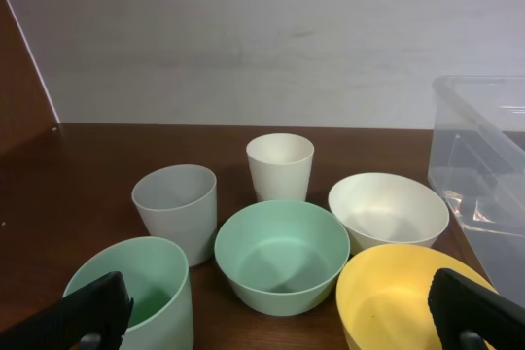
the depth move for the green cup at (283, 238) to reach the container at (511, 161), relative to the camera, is closer
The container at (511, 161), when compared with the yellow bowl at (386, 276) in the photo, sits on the right.
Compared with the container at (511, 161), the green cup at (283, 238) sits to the left in the photo.
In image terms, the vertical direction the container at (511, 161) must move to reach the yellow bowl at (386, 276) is down.
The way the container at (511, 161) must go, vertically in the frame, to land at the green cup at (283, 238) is down.
